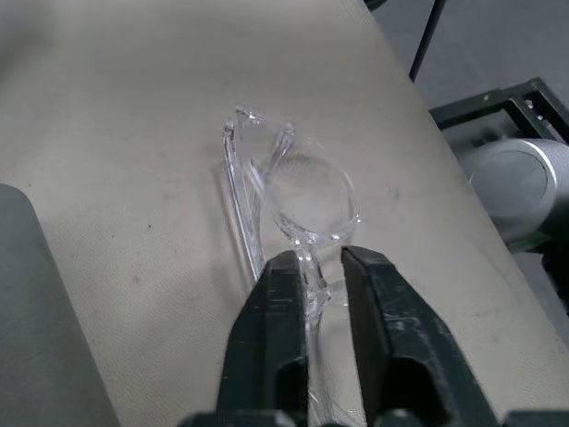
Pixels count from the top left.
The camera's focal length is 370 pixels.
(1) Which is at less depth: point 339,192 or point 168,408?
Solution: point 168,408
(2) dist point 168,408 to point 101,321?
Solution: 3.3 centimetres
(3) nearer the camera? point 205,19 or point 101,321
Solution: point 101,321
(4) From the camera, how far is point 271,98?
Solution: 14.5 centimetres
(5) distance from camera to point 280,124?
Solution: 14.1 centimetres
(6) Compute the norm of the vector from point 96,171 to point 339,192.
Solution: 8.6 centimetres
